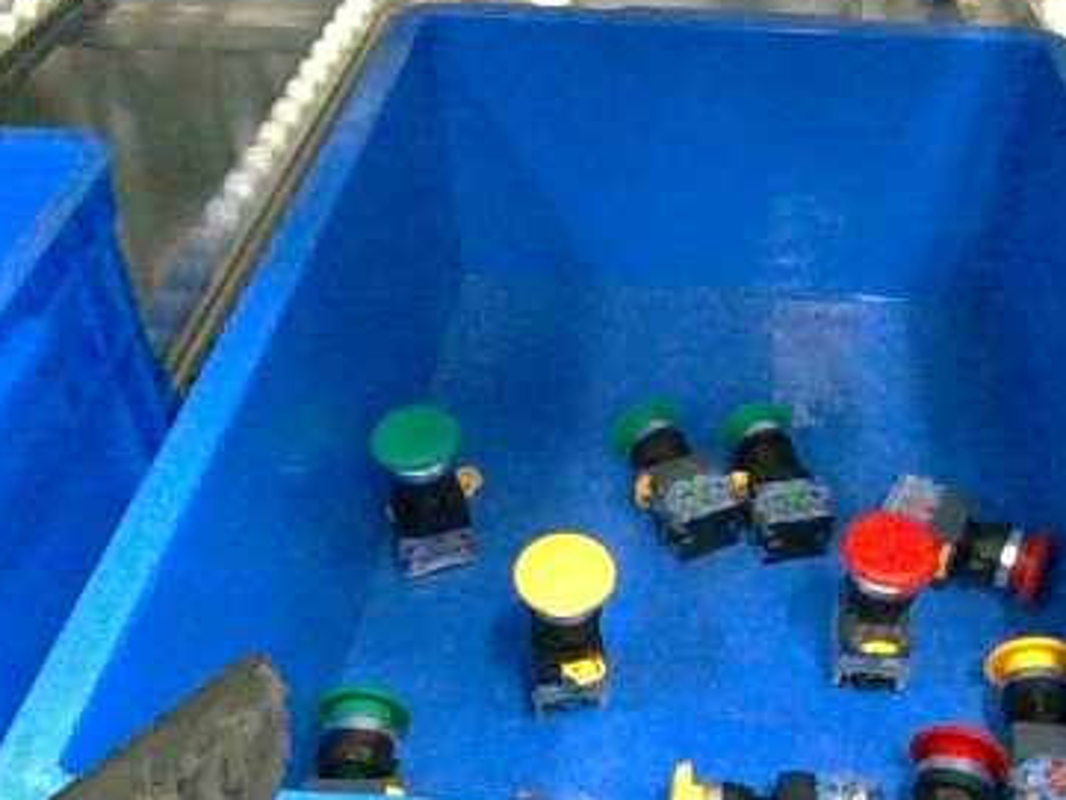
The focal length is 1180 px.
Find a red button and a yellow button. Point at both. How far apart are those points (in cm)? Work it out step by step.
Red button: at (887, 556), depth ≈ 47.5 cm
Yellow button: at (565, 577), depth ≈ 46.9 cm
Gap across the image ≈ 12.9 cm
Depth gap = 47.5 − 46.9 = 0.6 cm
Straight-line distance = √(gap across the image² + depth gap²) = √(12.9² + 0.6²) = 12.9 cm
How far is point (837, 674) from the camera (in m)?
0.497
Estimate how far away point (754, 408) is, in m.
0.609
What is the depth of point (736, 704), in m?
0.495
